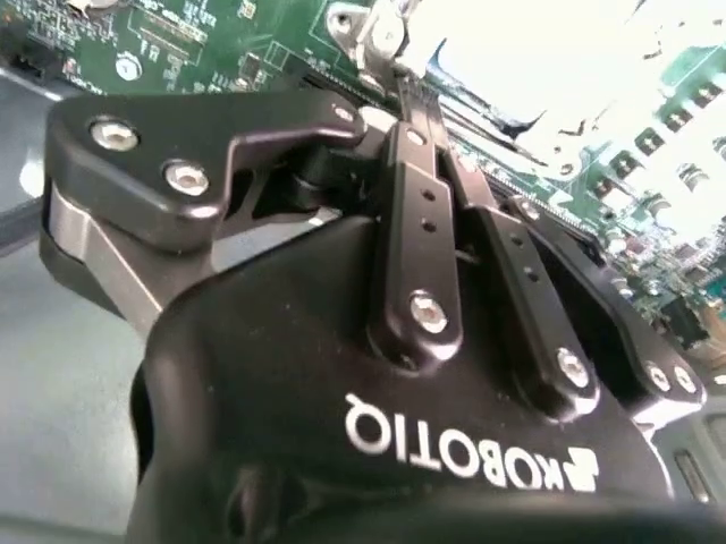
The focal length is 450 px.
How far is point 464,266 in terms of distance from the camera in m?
0.088

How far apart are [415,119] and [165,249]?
0.076m

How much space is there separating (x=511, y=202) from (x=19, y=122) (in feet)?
0.460

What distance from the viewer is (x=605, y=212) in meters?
0.179

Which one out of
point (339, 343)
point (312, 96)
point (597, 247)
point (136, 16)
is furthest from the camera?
point (597, 247)

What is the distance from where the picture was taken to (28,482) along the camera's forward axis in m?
0.080

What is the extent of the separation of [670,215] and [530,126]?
0.074m

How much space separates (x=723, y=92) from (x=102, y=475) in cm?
19.7

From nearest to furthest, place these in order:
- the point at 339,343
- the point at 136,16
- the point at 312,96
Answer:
the point at 339,343 → the point at 312,96 → the point at 136,16

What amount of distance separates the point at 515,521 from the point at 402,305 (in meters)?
0.029

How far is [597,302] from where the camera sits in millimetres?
95

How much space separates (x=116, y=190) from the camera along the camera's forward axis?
0.067 meters

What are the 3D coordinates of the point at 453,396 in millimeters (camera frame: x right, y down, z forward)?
(13, 17, 63)

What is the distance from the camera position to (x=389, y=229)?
0.078 m

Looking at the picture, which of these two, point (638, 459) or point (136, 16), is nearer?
point (638, 459)

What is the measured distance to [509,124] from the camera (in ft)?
0.487

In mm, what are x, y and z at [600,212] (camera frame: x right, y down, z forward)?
(95, -23, 178)

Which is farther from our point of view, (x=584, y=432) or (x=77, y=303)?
(x=77, y=303)

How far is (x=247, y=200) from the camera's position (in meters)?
0.096

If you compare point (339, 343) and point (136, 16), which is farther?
point (136, 16)

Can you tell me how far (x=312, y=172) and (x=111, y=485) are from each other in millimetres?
76

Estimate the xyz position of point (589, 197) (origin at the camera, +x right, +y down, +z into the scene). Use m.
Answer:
(0.088, -0.028, 0.173)

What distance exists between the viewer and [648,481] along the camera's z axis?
0.219 ft
